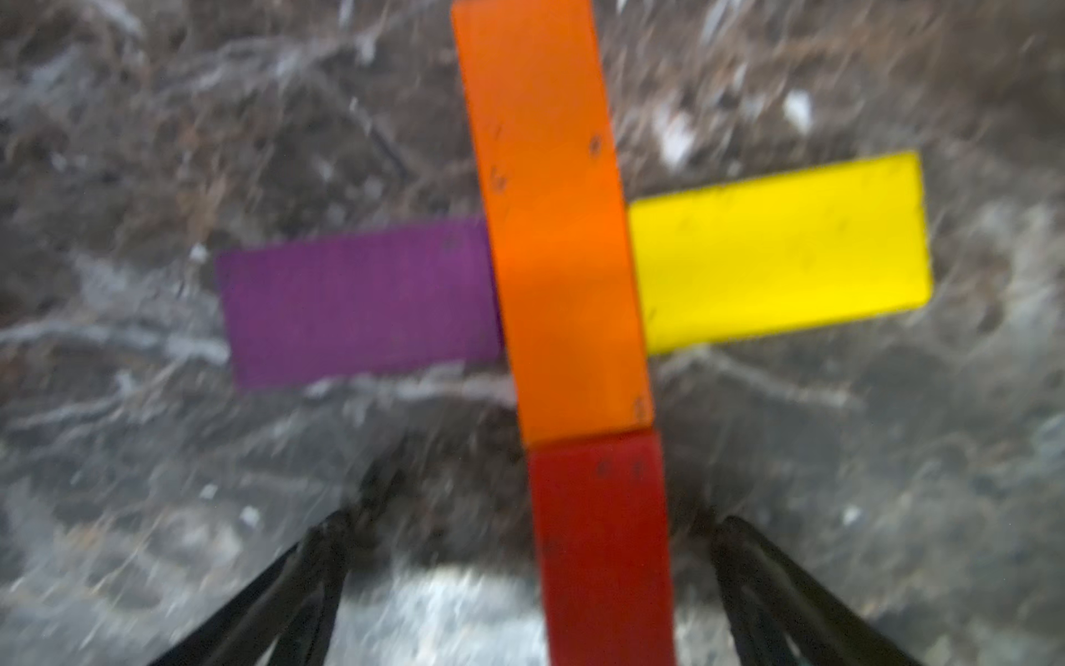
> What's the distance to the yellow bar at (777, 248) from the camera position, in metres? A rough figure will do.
0.08
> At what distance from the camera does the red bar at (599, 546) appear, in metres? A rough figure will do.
0.08
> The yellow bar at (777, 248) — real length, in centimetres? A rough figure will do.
6
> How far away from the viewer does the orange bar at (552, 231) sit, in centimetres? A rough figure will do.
8
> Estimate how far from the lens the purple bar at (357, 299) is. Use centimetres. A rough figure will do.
8
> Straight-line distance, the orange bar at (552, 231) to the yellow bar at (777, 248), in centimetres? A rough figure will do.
5
